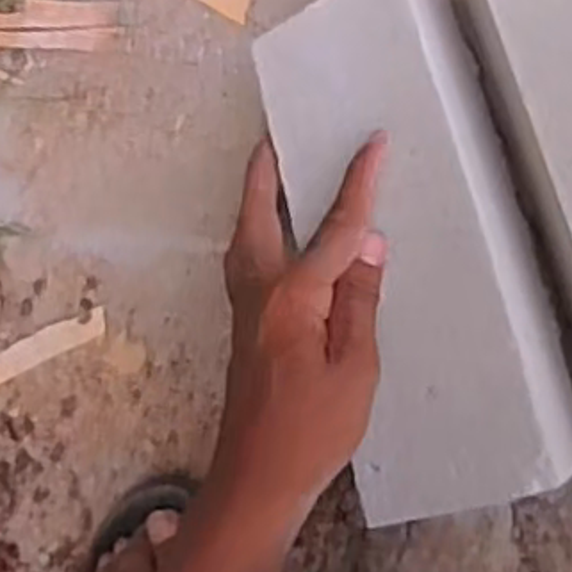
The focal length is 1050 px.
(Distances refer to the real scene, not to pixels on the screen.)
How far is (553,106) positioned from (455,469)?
0.562 ft

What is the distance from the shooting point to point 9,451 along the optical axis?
0.661 m

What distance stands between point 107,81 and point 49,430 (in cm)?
21.9

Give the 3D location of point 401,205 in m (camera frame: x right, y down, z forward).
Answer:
(0.054, -0.038, 0.497)

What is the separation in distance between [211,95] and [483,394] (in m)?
0.256

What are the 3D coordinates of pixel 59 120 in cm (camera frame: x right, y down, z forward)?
(-14.2, -10.3, 64.4)

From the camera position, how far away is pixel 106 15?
0.629 m

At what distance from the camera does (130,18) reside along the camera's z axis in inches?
24.74

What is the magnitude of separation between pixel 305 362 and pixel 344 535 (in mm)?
183

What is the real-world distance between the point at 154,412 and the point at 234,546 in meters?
0.217

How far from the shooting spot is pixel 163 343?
2.110 feet

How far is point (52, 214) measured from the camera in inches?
25.58

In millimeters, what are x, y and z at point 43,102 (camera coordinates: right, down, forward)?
(-153, -115, 646)

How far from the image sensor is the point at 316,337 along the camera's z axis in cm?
47.1

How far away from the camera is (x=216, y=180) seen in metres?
0.632

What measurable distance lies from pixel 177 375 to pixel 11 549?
15.0cm

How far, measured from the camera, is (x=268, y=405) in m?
0.461

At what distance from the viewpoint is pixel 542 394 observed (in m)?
0.484
